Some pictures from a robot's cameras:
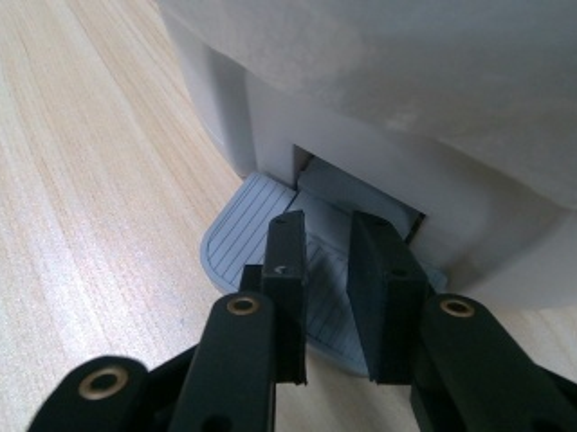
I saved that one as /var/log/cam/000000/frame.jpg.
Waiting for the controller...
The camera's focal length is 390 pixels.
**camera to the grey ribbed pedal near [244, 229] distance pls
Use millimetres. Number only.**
100

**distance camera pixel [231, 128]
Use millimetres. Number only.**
92

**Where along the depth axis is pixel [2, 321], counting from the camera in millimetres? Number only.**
116

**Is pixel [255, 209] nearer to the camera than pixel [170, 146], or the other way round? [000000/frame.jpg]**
pixel [255, 209]

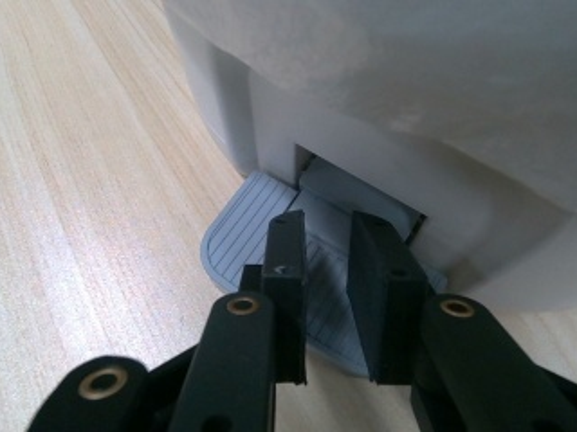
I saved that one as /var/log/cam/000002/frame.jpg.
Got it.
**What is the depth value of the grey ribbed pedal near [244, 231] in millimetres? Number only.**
99

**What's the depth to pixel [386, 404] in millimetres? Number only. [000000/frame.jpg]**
108

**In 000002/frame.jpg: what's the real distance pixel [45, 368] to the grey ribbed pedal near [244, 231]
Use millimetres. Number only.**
70

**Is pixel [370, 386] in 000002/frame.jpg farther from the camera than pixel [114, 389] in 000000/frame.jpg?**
Yes

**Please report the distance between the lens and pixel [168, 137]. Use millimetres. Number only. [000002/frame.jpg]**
146

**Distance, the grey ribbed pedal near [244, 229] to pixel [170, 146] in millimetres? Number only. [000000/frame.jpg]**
63

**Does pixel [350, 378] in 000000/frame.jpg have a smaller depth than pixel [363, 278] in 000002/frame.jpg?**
No

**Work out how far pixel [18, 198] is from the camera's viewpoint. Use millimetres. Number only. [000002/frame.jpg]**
133

